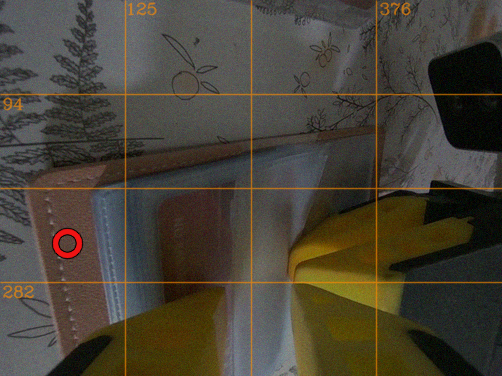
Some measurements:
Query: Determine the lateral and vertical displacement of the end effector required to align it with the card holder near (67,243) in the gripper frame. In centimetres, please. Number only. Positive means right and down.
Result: [-4.6, -2.9]
